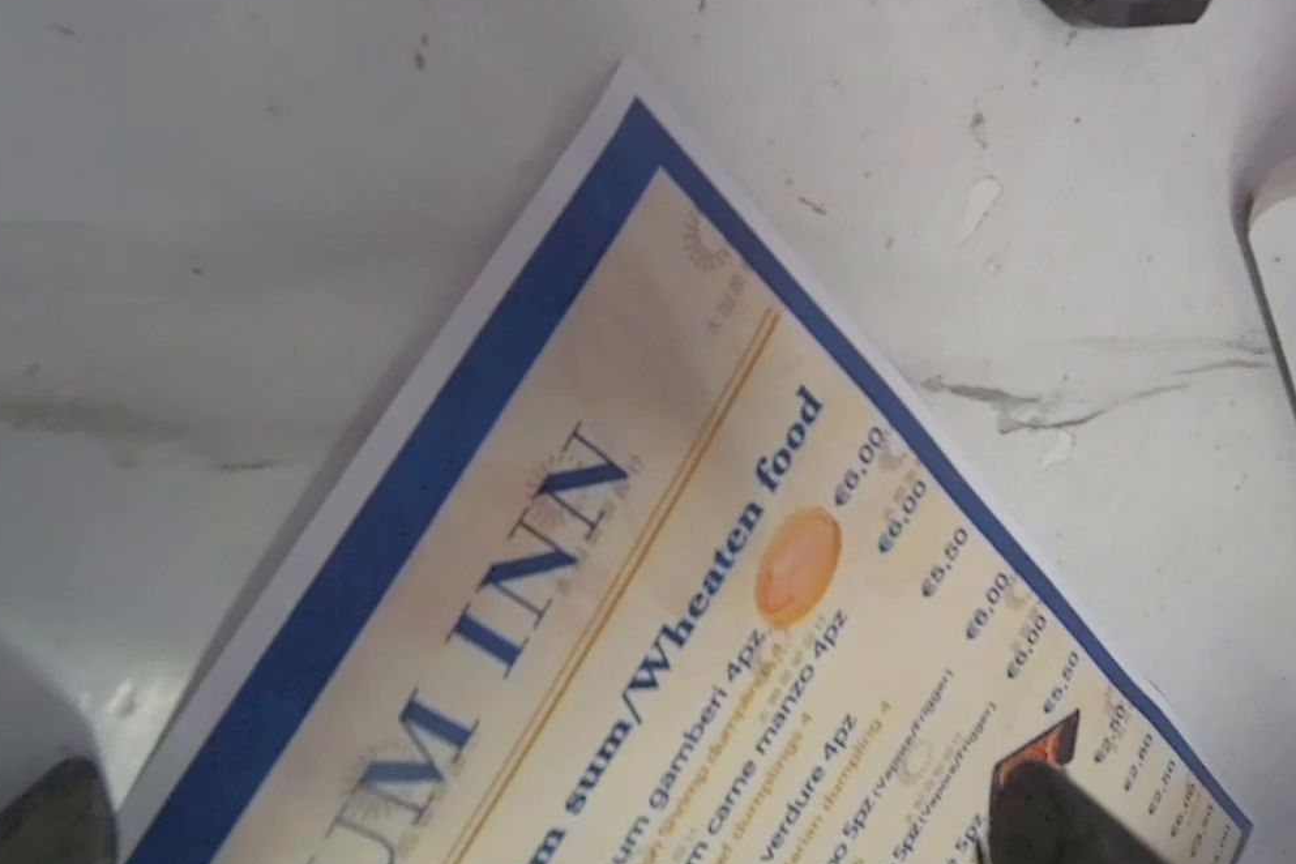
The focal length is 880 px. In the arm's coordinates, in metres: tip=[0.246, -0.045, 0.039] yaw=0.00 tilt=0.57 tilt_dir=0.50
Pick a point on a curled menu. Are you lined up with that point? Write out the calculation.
Curled menu: pixel (555, 805)
Where the gripper would land: (481, 689)
Error right in the image: about 0.011 m
Error up in the image: about -0.022 m
Image right, in the arm's axes = (cos(yaw), sin(yaw)) = (cos(0.00), sin(0.00)) = (1.000, 0.000)
Image up, in the arm's axes = (-sin(yaw), cos(yaw)) = (0.000, 1.000)
Move = error right * image right + error up * image up = 0.011 * (1.000, 0.000) + (-0.022) * (0.000, 1.000) = (0.011, -0.022) m
Goal = tip + move = (0.246, -0.045) + (0.011, -0.022) = (0.257, -0.067) m
Distance to move = sqrt(0.011^2 + (-0.022)^2) = 0.025 m
Lined up (within 0.02 m)? 0.025 >= 0.02, so no
